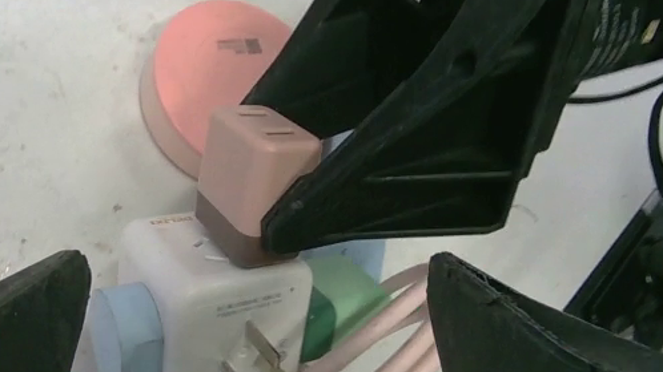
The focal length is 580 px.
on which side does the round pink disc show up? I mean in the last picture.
Left.
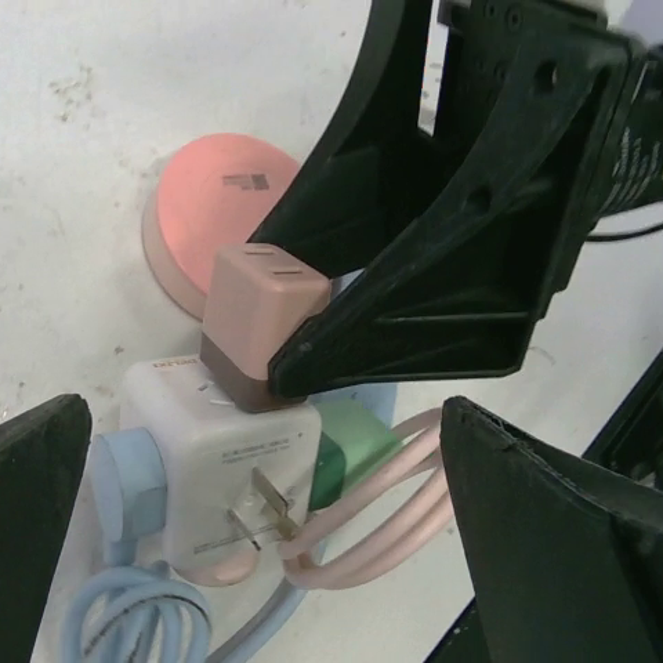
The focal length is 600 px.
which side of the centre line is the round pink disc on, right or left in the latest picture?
Left.
